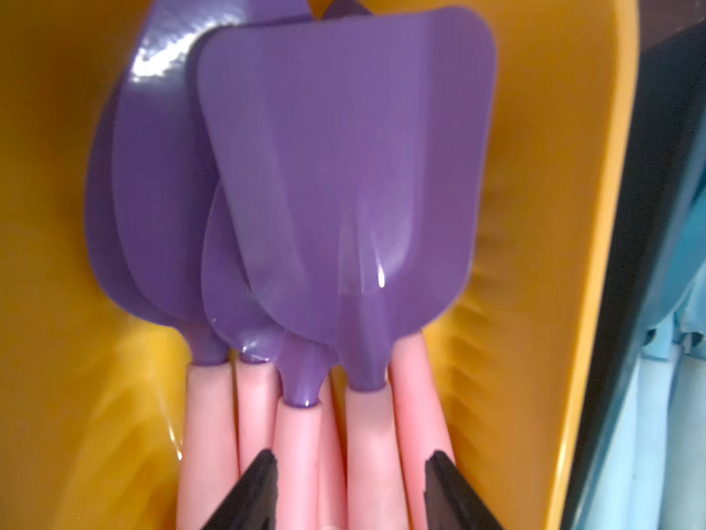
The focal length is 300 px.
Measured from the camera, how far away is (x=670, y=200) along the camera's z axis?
8.9 centimetres

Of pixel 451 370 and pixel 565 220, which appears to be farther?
pixel 451 370

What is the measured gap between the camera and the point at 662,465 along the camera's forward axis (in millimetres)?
142

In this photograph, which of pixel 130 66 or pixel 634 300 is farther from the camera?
pixel 634 300

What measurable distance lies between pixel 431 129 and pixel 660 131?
7.7 centimetres

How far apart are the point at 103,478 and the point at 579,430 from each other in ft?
0.56

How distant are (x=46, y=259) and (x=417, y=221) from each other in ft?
0.36

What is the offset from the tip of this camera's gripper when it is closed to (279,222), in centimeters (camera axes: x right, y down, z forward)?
(-1.9, -6.4, -1.1)

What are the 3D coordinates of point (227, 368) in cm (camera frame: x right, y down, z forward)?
(-4.6, 3.6, 10.8)

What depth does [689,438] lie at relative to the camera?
140 millimetres

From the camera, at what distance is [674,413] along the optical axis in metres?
0.14

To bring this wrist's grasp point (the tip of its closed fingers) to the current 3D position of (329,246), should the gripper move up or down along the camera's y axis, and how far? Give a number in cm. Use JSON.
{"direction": "up", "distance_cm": 5.8}

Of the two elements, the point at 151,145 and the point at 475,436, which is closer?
the point at 151,145

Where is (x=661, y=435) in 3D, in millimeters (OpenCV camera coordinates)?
(144, 74, 139)

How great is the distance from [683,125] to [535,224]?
0.05 meters

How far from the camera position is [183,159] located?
0.08 meters

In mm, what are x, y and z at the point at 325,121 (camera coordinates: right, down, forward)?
(-7, -34, 78)

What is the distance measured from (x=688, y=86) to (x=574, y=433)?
0.346ft

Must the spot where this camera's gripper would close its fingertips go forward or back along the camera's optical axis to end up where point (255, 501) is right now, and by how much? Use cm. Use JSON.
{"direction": "back", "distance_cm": 2.4}

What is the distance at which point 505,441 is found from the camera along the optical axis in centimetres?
11.8

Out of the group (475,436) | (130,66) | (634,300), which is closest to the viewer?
(130,66)

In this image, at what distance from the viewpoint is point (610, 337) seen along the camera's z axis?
10.3 cm

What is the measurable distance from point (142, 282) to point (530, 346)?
127 mm

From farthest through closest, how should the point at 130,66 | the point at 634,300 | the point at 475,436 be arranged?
the point at 475,436 > the point at 634,300 > the point at 130,66

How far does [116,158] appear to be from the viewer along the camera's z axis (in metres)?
0.08

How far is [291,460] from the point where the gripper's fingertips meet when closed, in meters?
0.02

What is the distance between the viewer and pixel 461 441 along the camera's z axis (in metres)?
0.14
